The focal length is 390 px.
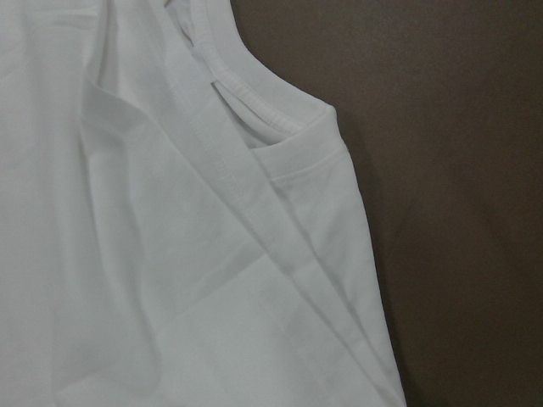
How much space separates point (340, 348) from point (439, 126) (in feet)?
0.43

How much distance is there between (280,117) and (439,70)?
3.69 inches

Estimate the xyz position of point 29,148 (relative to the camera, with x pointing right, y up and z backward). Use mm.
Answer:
(-172, 38, -277)

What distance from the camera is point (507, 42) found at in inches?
8.40

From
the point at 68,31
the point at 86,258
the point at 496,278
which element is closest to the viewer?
the point at 496,278

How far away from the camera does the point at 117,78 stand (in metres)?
0.27

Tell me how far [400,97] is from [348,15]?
0.06 m

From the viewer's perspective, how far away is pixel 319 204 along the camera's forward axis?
224mm

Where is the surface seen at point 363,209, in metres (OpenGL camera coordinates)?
(0.050, -0.004, -0.217)

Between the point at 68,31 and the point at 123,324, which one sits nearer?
the point at 123,324

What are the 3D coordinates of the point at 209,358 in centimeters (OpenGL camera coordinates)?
(-3.6, -8.9, -22.5)

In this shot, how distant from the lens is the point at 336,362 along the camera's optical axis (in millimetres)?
207

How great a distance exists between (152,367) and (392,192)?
0.17 meters

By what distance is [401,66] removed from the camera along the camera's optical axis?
226 mm

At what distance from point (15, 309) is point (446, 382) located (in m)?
0.27

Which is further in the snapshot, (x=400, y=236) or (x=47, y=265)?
(x=47, y=265)

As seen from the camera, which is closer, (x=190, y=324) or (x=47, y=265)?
(x=190, y=324)

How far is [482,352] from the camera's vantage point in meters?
0.19

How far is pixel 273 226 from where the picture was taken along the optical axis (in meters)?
0.23

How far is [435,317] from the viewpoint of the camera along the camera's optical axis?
201mm

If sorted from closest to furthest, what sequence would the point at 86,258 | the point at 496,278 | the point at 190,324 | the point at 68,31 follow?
the point at 496,278
the point at 190,324
the point at 86,258
the point at 68,31

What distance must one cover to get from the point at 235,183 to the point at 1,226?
17.5 cm

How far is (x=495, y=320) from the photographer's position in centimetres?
19.4
